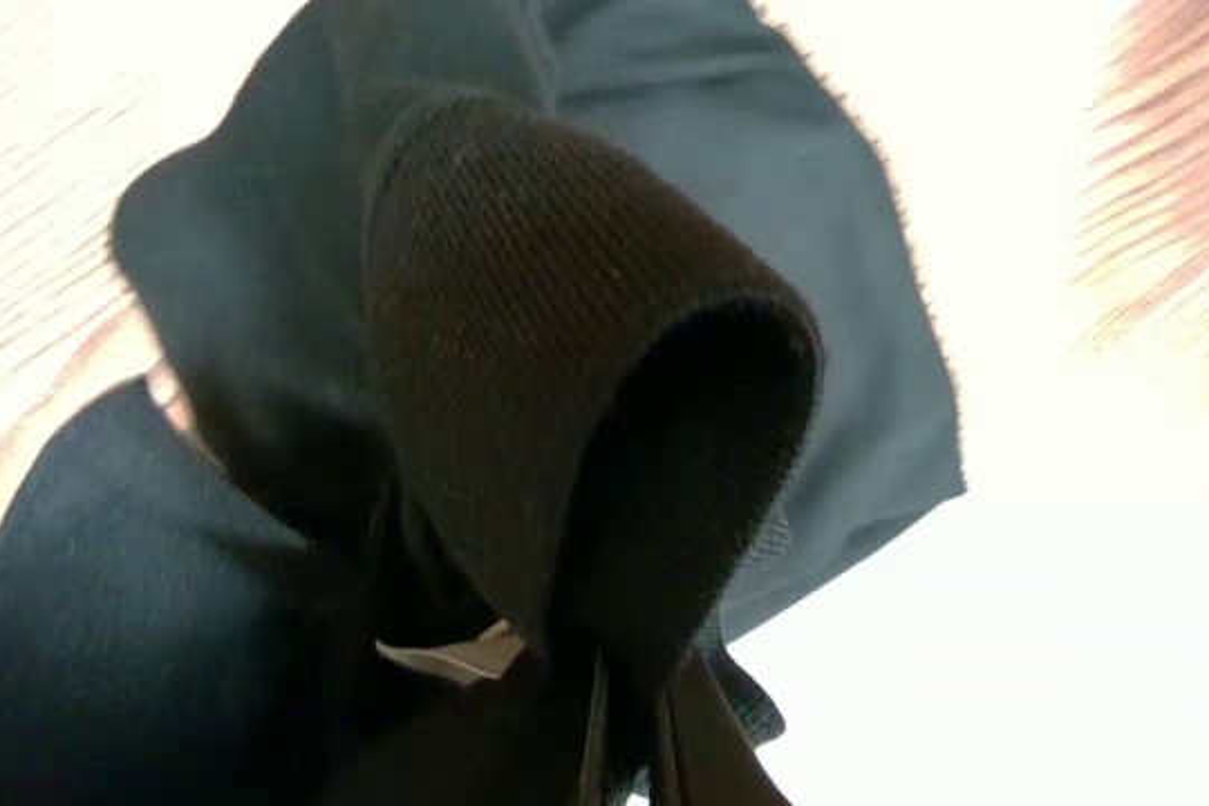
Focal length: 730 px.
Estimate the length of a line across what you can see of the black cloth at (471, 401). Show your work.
Real size: about 29.0 cm
Endpoints: (97, 401), (952, 401)
Size in pixels = 952 - 97 = 855 px
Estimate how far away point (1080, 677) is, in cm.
31.5
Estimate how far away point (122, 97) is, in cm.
20.9
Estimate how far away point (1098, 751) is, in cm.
32.7
